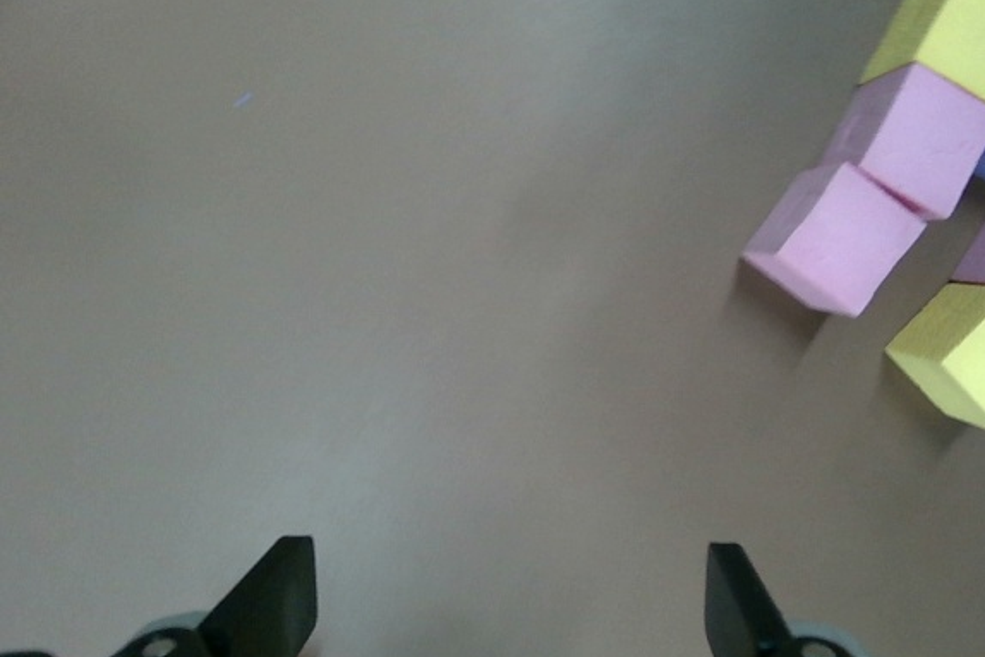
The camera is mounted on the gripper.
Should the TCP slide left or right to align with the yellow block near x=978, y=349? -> Right
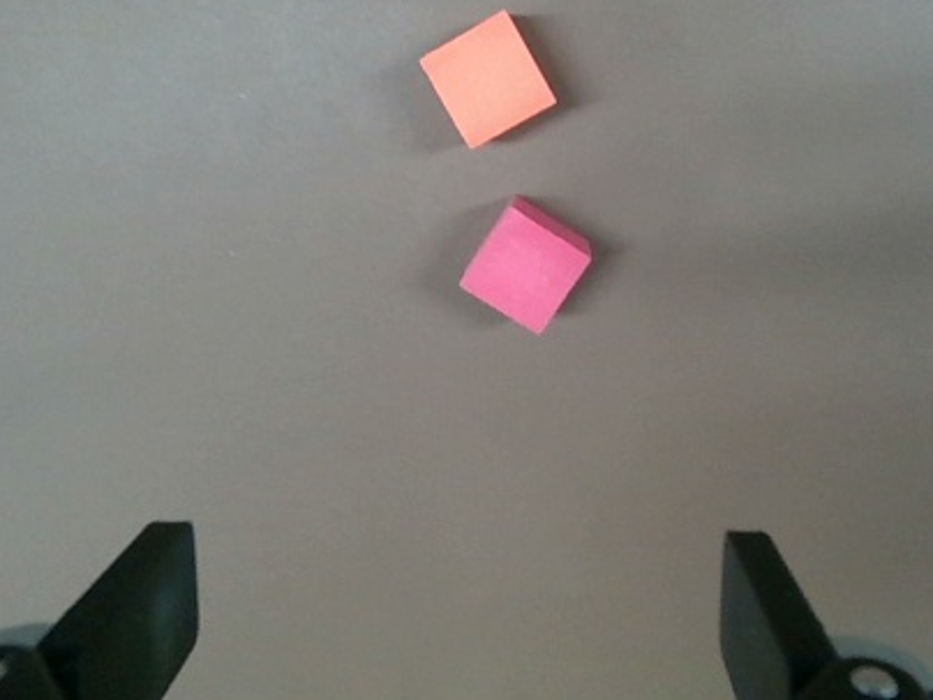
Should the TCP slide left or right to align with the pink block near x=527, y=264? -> Right
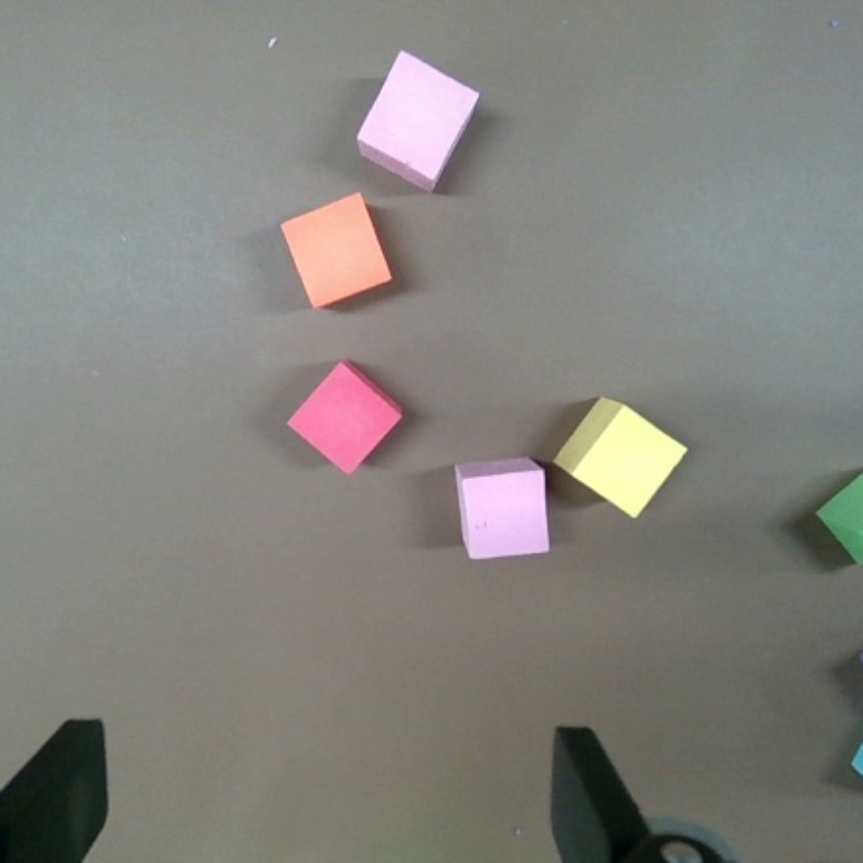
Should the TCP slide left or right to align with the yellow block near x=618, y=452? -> Right
